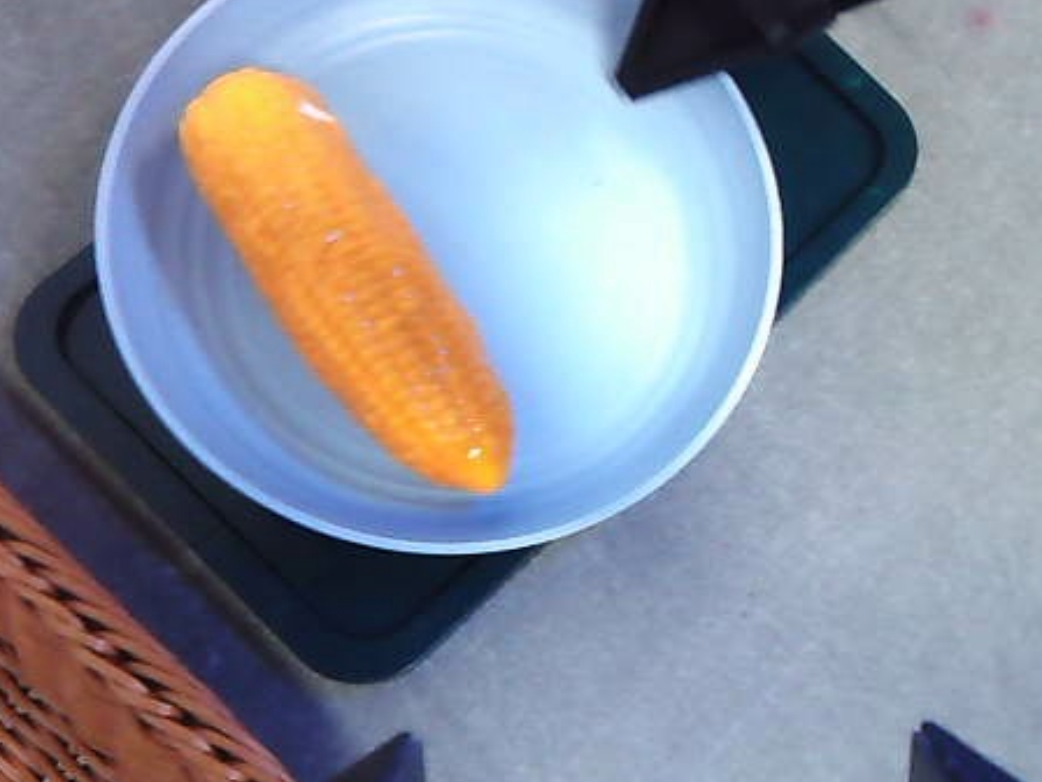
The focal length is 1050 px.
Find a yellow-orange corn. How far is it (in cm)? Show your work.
Position in the image: (347, 278)
Edges: (219, 77), (486, 492)
Size in the image = sqrt((486 - 219)**2 + (492 - 77)**2) = 493 px
True size ~ 14.0 cm
Distance = focal length * true size / size in the image = 1050 * 14.0 / 493 = 29.8 cm
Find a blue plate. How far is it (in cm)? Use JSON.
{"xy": [610, 250], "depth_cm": 35.9}
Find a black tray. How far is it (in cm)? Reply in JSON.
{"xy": [840, 154], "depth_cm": 37.5}
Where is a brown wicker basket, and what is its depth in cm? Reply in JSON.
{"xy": [26, 759], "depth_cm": 29.9}
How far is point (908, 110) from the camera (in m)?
0.383
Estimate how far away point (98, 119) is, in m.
0.353
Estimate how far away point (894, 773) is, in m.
0.334
